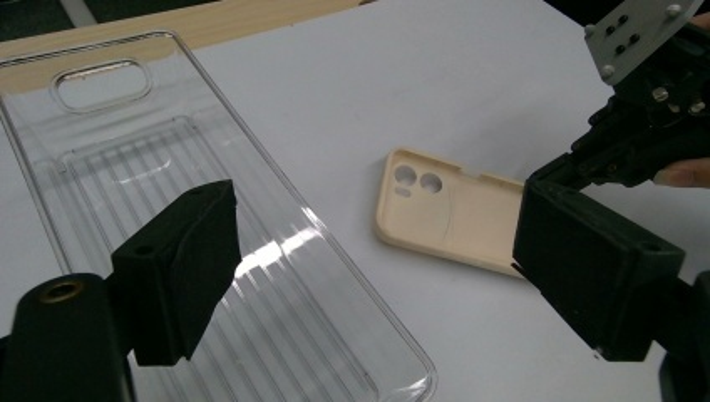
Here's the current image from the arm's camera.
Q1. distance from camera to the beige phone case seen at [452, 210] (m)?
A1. 0.287

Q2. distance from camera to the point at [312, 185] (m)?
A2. 0.273

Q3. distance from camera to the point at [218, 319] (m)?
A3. 0.207

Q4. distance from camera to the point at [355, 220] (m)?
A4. 0.264

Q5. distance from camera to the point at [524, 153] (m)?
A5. 0.343

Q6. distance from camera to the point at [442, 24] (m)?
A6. 0.443

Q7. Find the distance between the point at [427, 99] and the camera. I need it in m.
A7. 0.357

